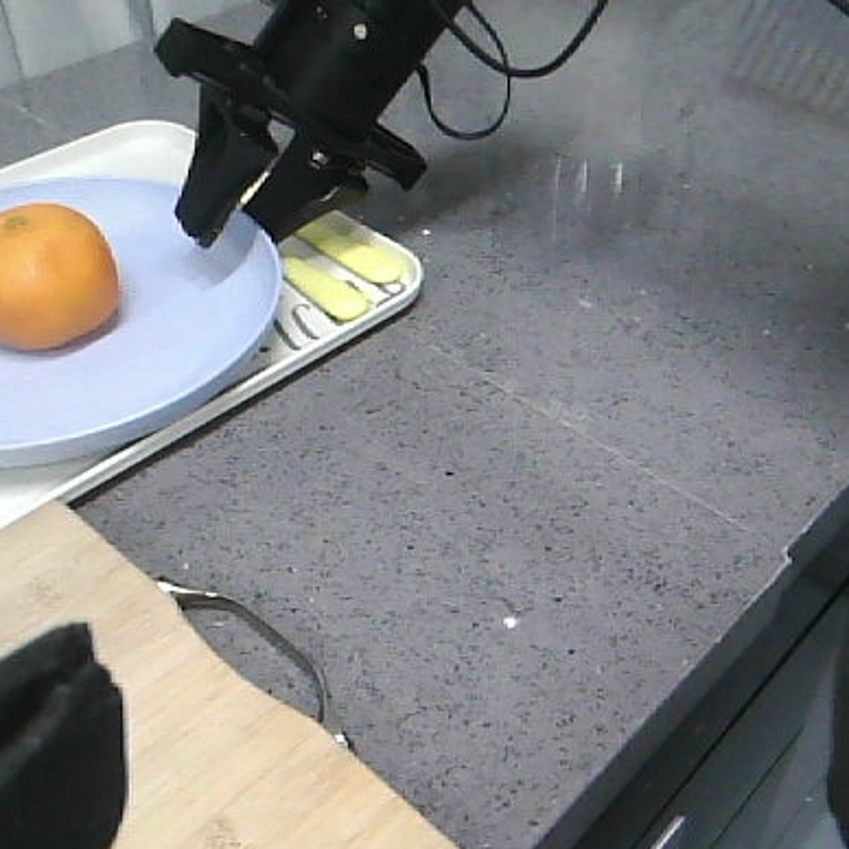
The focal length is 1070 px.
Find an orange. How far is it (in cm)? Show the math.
Location: (33, 274)
Opposite edges: (3, 213), (68, 342)
Apparent size = √((68 − 3)² + (342 − 213)²) = 144 px
Physical size ≈ 6.5 cm
Distance from the camera = focal length × physical size ÷ apparent size = 1070 × 6.5 ÷ 144 = 48.3 cm
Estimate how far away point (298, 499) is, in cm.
47.3
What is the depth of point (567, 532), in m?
0.462
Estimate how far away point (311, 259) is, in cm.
59.7
